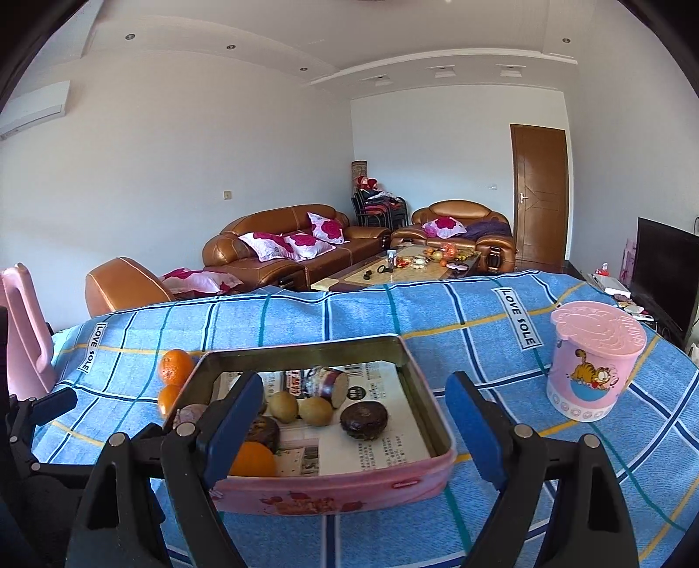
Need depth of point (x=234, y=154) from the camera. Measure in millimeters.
Around 2364 mm

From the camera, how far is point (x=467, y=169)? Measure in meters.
Around 3.456 m

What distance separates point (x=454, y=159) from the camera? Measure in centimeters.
Around 349.4 cm

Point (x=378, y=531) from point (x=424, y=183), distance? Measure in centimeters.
Around 435.9 cm

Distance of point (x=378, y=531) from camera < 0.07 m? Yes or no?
No

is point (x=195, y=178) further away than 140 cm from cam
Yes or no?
Yes

